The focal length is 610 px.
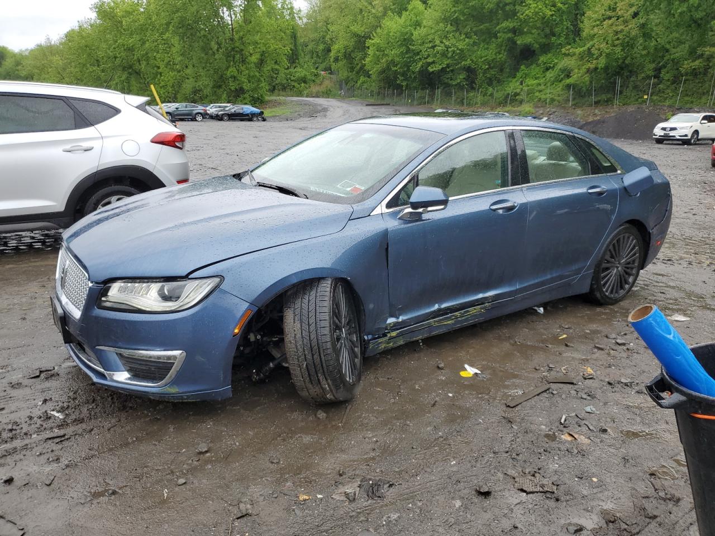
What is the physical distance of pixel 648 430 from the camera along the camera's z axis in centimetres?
337

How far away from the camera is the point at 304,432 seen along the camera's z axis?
323cm

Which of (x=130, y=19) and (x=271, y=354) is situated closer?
(x=271, y=354)

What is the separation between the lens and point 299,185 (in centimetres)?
405

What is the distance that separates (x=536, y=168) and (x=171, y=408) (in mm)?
3017

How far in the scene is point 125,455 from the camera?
298cm

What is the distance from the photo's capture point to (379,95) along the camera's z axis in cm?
7631

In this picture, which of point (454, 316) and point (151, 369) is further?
point (454, 316)

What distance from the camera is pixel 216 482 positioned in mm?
2814

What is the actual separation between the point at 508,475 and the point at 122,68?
258 feet

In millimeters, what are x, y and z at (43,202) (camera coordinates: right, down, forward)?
(-3182, -666, 6164)

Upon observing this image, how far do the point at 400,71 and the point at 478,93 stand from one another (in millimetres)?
13694

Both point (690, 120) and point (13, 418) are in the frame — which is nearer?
point (13, 418)

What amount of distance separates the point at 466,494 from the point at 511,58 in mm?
58322

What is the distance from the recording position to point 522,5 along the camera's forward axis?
171 ft

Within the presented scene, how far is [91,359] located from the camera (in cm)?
320

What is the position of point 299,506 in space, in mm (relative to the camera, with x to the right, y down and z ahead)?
(-256, 1049, 2670)

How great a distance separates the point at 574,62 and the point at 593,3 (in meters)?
7.48

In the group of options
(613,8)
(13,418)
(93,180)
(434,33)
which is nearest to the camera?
(13,418)

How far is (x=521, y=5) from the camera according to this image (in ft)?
172

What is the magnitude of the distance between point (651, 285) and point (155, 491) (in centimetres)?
507

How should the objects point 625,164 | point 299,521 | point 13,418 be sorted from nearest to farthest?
point 299,521, point 13,418, point 625,164

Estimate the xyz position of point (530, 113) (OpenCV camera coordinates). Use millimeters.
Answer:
(12487, -11160, 43750)
